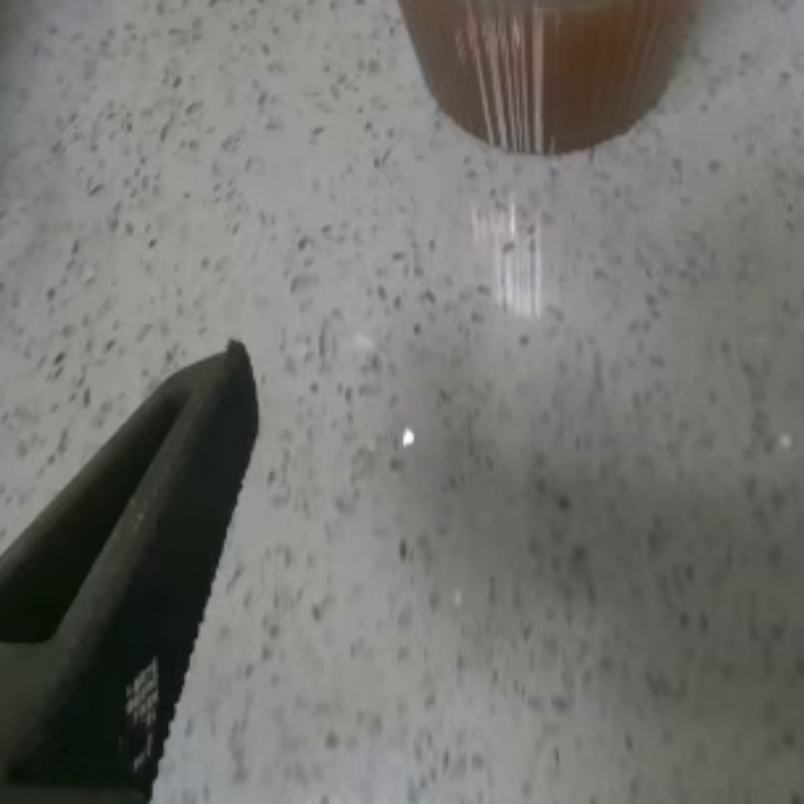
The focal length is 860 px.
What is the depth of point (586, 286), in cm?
21.9
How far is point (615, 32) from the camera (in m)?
0.178
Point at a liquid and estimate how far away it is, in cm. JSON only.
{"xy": [546, 64], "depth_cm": 18.4}
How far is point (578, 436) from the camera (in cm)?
21.0
